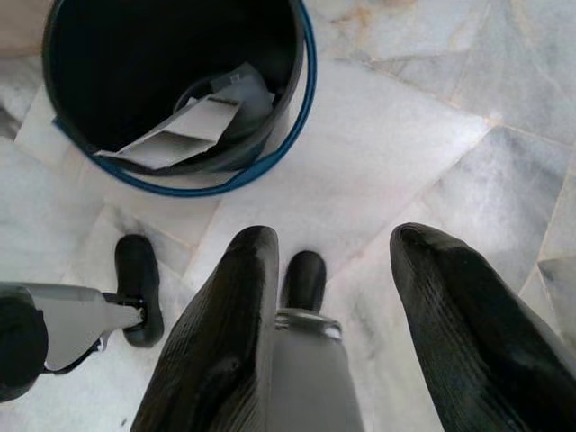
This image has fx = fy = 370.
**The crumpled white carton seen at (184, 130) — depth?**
15.8 inches, roughly.

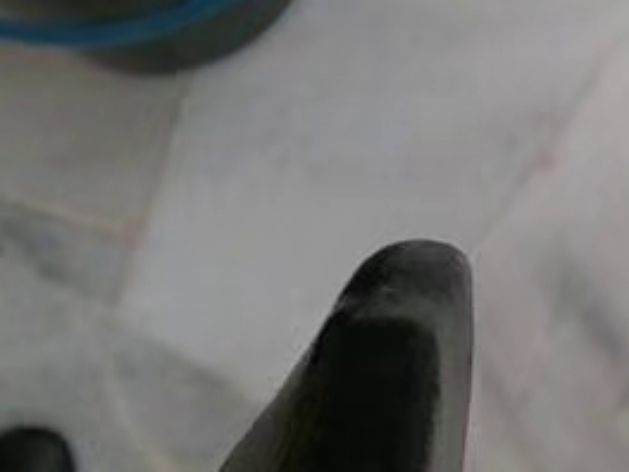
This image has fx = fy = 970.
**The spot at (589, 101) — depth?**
26.4 inches, roughly.

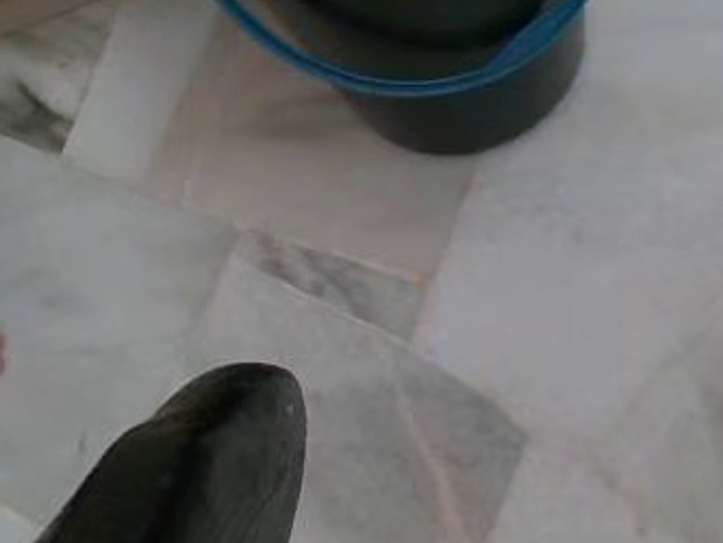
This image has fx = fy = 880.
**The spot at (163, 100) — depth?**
35.6 inches, roughly.

